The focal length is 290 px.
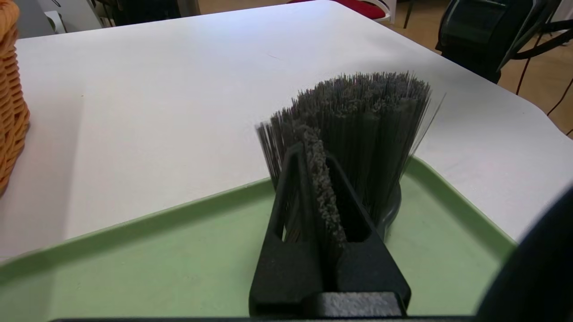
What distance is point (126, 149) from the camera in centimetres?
22.9

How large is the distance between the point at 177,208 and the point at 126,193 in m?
0.05

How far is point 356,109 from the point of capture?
0.321 ft

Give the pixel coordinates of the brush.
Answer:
(357,116)

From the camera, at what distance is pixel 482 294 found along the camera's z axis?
14.0 cm

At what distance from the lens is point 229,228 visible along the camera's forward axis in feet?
0.56

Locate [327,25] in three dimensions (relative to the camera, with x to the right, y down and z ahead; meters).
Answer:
(0.061, -0.201, 0.421)

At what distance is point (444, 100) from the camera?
0.898 feet

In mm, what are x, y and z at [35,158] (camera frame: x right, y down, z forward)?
(-197, -3, 224)

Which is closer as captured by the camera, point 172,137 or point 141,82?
point 172,137

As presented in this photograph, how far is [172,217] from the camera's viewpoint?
0.17 m

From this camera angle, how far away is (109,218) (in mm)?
182

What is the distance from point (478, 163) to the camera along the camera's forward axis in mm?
211

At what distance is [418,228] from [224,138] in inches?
6.20

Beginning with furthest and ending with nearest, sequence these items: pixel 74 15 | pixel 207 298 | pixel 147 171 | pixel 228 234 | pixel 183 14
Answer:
1. pixel 74 15
2. pixel 183 14
3. pixel 147 171
4. pixel 228 234
5. pixel 207 298

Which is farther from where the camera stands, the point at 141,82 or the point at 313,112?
the point at 141,82

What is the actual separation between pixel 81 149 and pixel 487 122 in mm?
342

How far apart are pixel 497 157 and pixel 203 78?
28.0cm
